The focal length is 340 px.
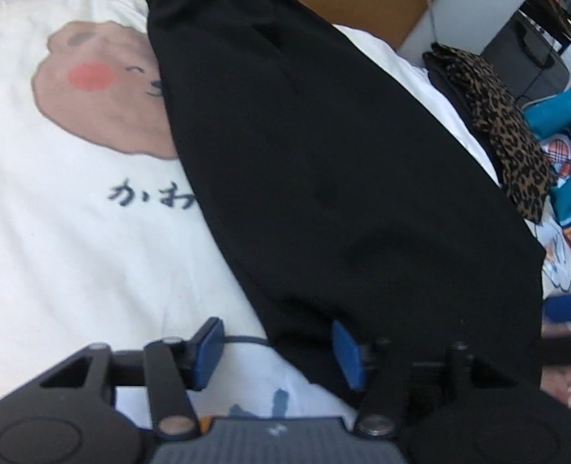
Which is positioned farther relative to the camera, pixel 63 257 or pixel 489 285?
pixel 489 285

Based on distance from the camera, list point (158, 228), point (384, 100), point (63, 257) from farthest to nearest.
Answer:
point (384, 100) → point (158, 228) → point (63, 257)

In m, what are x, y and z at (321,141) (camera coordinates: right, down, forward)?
(0.027, -0.067, 0.242)

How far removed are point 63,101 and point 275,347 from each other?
209 mm

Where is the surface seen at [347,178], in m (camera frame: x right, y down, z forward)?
(0.044, -0.038, 0.234)

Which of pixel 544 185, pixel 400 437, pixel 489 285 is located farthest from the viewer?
pixel 544 185

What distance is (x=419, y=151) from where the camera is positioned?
309 mm

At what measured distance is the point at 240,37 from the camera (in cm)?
25.7

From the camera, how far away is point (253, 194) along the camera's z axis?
0.614 feet

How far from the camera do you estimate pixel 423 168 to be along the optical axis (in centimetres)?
29.6

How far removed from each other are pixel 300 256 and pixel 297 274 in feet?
0.041

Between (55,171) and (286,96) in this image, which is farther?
(286,96)

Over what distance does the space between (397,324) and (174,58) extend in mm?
226

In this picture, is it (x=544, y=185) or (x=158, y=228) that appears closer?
(x=158, y=228)

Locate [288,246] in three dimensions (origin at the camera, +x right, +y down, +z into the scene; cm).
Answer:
(0.2, 0.8, 18.0)

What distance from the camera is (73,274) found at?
13.5cm

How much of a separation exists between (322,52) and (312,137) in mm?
157

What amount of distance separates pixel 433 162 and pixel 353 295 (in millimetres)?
208

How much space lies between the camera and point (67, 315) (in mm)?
124

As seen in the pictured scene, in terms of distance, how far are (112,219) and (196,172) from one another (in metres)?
0.053

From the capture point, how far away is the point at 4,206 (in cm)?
13.3

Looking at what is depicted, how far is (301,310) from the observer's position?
0.532 ft

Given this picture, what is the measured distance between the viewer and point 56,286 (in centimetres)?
12.8
